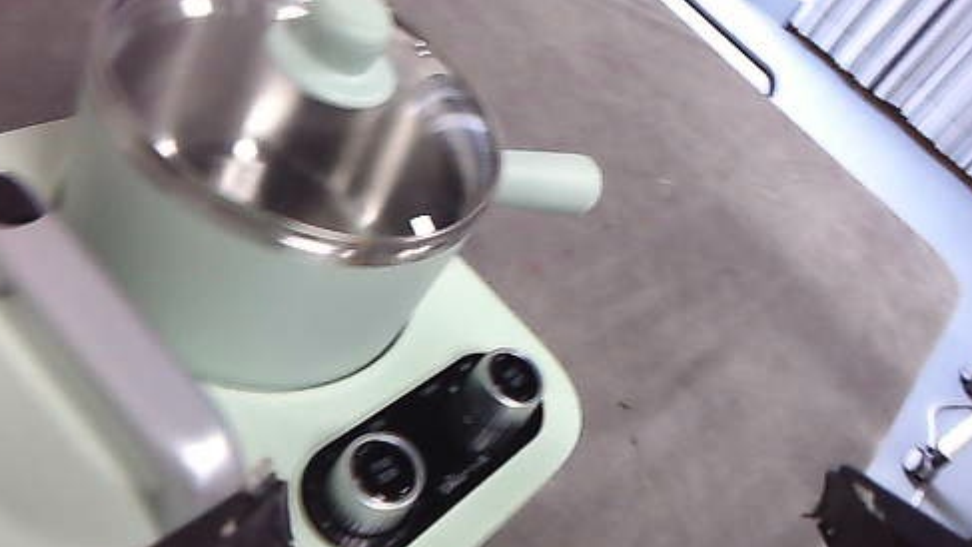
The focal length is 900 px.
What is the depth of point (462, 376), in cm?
42.1
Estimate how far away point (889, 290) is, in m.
0.811
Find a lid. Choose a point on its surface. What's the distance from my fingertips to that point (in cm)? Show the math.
Where the fingertips would meet: at (565, 499), depth ≈ 12.3 cm
Lid: at (266, 86), depth ≈ 34.0 cm
Forward = object depth - fingertip depth = 34.0 - 12.3 = 21.7 cm
Right of the fingertips ≈ -11.0 cm
Down from the fingertips ≈ -10.3 cm
Straight-line distance = sqrt(forward^2 + right^2 + down^2) = sqrt(21.7^2 + (-11.0)^2 + (-10.3)^2) = 26.4 cm
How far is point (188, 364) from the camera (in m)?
0.349
